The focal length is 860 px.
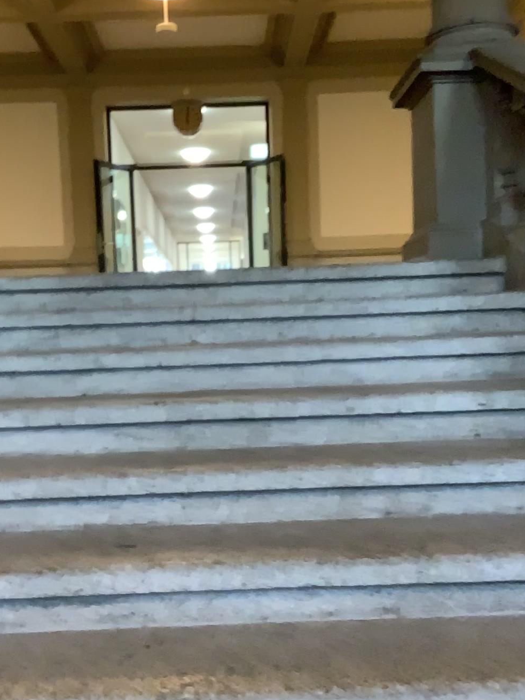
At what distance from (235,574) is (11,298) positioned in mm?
2011

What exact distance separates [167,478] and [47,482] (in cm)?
32

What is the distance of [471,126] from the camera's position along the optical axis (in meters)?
3.94

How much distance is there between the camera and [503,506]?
2221mm

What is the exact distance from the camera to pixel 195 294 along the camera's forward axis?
3.49 meters

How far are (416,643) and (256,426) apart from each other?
36.3 inches

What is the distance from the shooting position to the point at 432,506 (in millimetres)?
2227

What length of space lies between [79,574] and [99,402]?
2.66 ft

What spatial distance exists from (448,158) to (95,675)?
3.07m

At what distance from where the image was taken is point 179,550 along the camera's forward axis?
6.58ft

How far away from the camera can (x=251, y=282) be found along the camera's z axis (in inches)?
136

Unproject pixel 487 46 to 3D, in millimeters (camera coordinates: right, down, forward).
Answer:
(880, -1187, 3440)

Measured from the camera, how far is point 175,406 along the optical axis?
2.63 meters

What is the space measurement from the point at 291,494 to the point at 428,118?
245 cm

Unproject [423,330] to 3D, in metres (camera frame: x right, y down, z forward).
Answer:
(0.58, -0.07, 3.13)

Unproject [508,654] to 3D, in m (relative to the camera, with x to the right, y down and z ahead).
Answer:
(0.49, 0.61, 1.73)

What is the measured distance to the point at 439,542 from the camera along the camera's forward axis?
2.00 m

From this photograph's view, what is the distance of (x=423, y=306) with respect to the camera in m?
3.21
